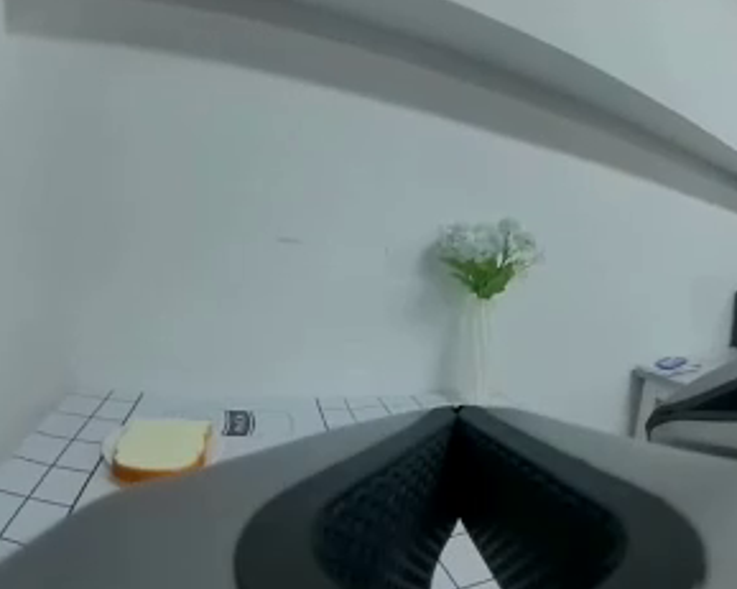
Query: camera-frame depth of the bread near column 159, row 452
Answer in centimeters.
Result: Estimated at 45.3cm.
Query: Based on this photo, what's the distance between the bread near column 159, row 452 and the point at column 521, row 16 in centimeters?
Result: Estimated: 87.6cm.
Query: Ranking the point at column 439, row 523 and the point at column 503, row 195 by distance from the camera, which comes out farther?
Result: The more distant is the point at column 503, row 195.
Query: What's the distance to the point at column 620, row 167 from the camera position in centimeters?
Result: That's 84.6cm.
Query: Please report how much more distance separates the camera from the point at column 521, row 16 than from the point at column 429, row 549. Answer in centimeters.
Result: 45.0cm.
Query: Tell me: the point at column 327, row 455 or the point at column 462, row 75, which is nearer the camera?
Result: The point at column 327, row 455 sits closer.
